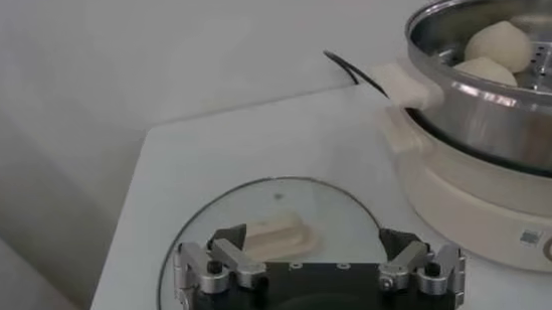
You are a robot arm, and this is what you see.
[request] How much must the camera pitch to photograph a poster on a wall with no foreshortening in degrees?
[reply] 40
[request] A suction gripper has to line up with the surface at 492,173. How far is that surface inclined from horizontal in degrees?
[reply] 76
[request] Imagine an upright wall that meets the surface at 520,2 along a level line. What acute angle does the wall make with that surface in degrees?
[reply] 19
